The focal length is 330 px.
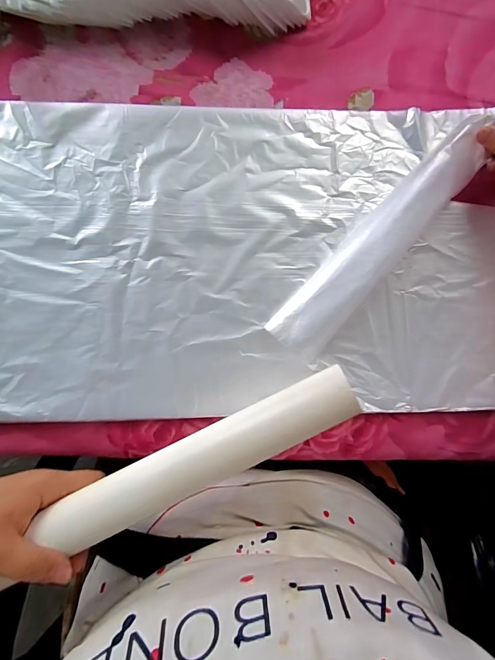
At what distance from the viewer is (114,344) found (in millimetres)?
328

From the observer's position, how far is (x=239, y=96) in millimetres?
319

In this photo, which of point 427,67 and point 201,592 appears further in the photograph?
point 427,67

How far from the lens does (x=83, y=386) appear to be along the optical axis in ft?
1.08

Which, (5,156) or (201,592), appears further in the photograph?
(5,156)

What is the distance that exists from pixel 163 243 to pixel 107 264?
0.06 m

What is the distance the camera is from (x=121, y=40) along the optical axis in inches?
12.56

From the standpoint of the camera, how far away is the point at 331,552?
291 mm

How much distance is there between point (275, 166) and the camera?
31.4 centimetres

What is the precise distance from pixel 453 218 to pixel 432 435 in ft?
0.71

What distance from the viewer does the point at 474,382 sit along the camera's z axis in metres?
0.31

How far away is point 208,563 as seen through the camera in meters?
0.27

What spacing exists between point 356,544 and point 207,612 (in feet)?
0.49

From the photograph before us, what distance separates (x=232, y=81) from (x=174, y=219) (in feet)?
0.54

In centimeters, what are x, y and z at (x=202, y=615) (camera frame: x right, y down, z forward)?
(-2.3, 15.9, 21.9)

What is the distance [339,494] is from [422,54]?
47.6cm

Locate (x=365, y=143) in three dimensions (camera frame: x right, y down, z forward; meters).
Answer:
(0.125, -0.199, 0.310)

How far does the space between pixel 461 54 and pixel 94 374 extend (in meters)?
0.52

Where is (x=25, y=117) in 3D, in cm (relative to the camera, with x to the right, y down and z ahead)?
(-21.4, -21.2, 31.8)

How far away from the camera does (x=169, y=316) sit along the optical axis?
32.4cm

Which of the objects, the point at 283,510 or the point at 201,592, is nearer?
the point at 201,592
